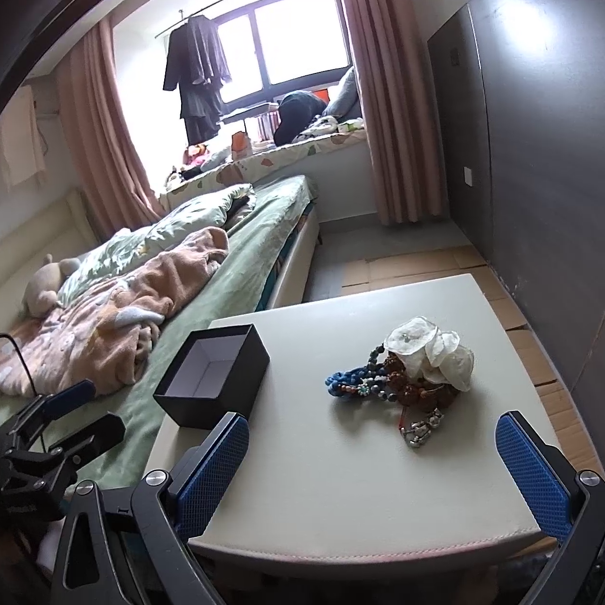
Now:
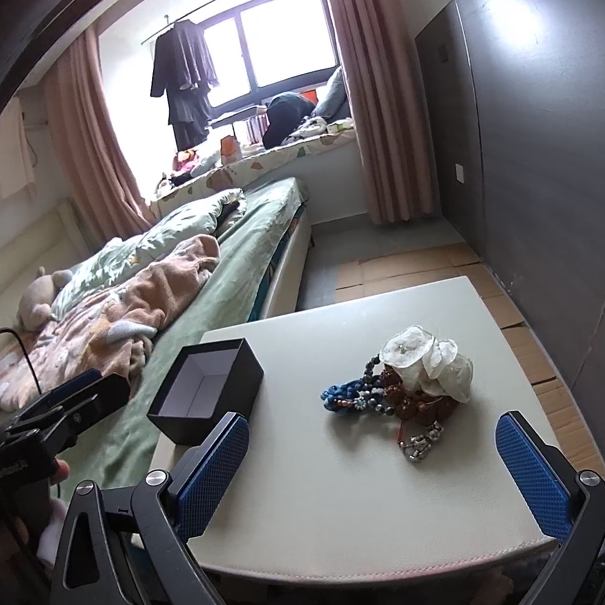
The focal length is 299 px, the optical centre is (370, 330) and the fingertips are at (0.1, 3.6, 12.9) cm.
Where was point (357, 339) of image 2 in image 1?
[362, 329]
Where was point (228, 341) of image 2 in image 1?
[236, 326]
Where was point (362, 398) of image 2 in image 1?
[365, 384]
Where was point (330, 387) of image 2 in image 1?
[335, 373]
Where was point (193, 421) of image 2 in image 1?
[199, 401]
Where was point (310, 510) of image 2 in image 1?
[311, 492]
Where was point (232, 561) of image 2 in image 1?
[233, 541]
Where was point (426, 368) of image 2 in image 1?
[428, 356]
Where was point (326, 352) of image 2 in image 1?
[332, 340]
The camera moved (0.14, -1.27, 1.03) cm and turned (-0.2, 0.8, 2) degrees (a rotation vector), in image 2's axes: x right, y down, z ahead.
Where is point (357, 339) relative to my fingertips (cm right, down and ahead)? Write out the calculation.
In image 1: (362, 329)
Lens distortion: too large to triangulate
Depth by eye ≈ 37.7 cm
Right of the camera ≈ -1.8 cm
Down from the camera ≈ 1.1 cm
Offset = (right, down, depth) - fingertips = (-1.8, 1.1, 37.7) - (0.1, 3.6, 12.9) = (-1.9, -2.5, 24.8) cm
Between the fingers? no
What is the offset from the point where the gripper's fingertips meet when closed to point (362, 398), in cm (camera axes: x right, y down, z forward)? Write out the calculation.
In image 1: (365, 384)
Lens distortion: small
Without the rotation = (365, 384) rotated by (0.2, -0.8, -2) degrees = (363, 383)
Disparity in y = 383 - 398 = -15 px
Pixels from centre = 383 - 330 = 53 px
Depth = (focal length * move down - pixels from centre * move ahead) / disparity = (299 * (-1.27) - 53 * 1.03) / (-15) = (-379.73 - 54.59) / (-15) = -434.32 / (-15) = 29.0 cm
Right of the camera = (x - centre x) * depth / focal length = (362 - 370) * 29.0 / 299 = -0.8 cm
Down from the camera = (y - centre y) * depth / focal length = (398 - 330) * 29.0 / 299 = 6.6 cm
Offset = (right, down, depth) - fingertips = (-0.8, 6.6, 29.0) - (0.1, 3.6, 12.9) = (-0.9, 3.0, 16.1) cm
Between the fingers? no
